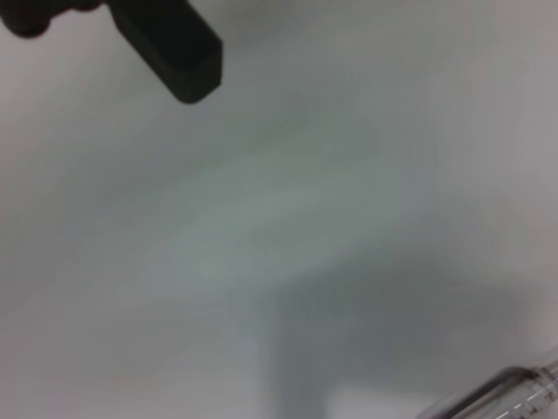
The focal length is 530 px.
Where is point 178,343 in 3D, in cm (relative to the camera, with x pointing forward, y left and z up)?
(19.9, 4.0, -5.0)

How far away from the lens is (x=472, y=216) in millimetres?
195

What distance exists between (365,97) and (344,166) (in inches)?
1.11

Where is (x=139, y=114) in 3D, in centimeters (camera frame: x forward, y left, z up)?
(21.3, 5.8, 3.8)

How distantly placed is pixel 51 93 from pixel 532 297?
0.660 ft

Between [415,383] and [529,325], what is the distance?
4.5 centimetres

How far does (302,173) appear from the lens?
20.3 cm

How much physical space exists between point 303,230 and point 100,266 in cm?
8.0

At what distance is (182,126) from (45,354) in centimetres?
10.2

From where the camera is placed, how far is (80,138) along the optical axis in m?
0.214

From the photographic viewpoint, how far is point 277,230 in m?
0.201

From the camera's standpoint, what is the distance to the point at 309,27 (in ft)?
0.691

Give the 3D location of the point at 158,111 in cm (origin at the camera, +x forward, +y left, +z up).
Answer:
(21.2, 5.1, 4.0)

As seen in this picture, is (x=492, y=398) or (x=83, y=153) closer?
(x=492, y=398)

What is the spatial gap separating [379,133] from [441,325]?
7.4 cm

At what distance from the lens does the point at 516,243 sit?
192mm

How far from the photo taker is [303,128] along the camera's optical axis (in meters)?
0.205

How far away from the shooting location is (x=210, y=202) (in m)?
0.205

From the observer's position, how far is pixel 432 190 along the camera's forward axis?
19.7 cm

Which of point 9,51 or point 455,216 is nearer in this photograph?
point 455,216
